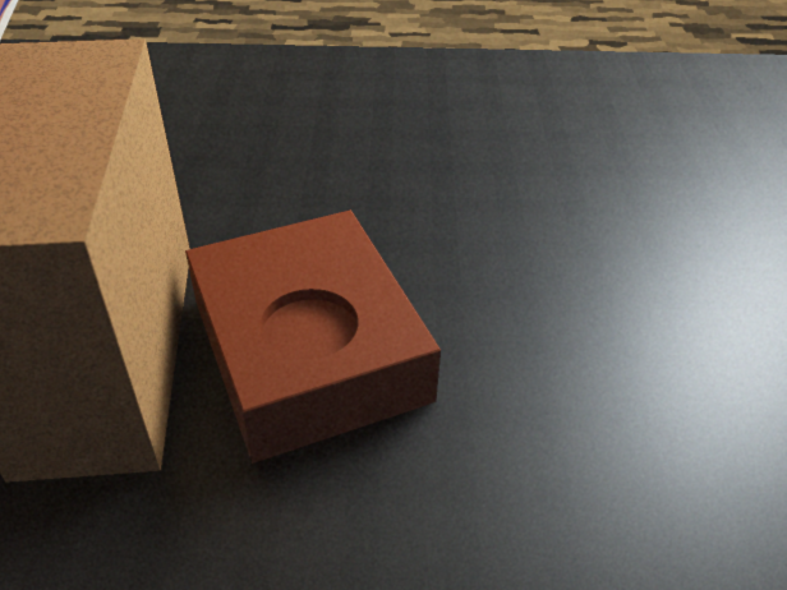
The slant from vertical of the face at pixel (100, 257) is 0°.
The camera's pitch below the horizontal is 43°.
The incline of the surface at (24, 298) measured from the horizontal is 90°.
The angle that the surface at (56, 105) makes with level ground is 0°.
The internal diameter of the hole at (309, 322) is 3.2 centimeters.
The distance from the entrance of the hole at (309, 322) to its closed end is 0.5 centimeters.
